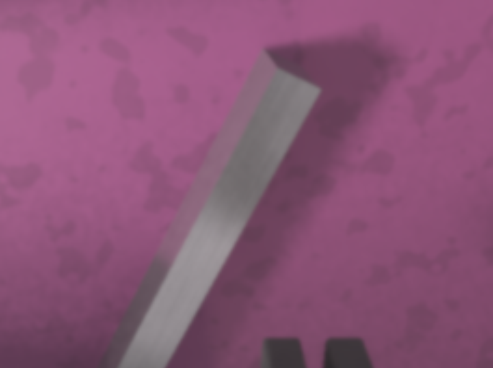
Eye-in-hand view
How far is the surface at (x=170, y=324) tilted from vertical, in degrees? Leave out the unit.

90

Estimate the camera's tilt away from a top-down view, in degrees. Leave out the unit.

24

